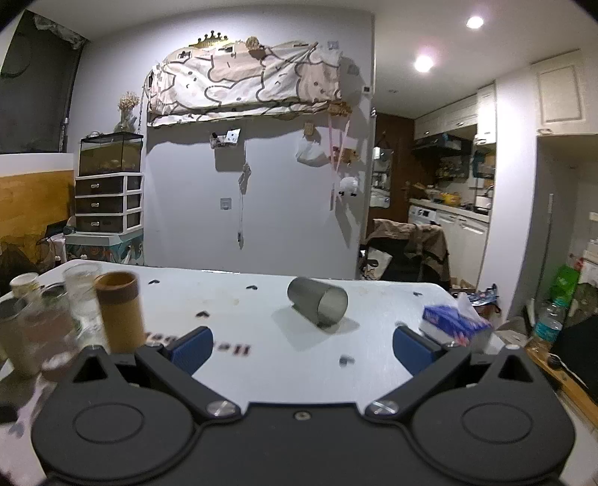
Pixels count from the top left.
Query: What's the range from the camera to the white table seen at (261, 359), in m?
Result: ~0.391 metres
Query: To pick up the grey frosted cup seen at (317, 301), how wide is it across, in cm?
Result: ~7.8 centimetres
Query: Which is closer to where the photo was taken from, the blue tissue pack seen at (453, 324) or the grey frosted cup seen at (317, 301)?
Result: The blue tissue pack
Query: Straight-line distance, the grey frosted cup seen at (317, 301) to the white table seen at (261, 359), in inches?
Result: ~5.7 inches
